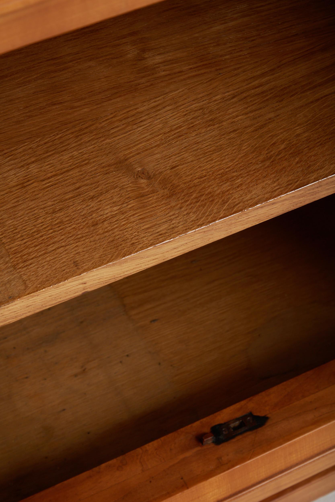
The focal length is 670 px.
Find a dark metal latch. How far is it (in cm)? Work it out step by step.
Location: (233, 429)
Opposite edges: (200, 440), (267, 416)
Apparent size = √((267 − 200)² + (440 − 416)²) = 71 px
Real size ≈ 7.2 cm
Depth = focal length × real size ÷ apparent size = 670 × 7.2 ÷ 71 = 67.9 cm
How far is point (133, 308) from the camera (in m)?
0.833
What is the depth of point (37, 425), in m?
0.755
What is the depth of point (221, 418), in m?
0.682
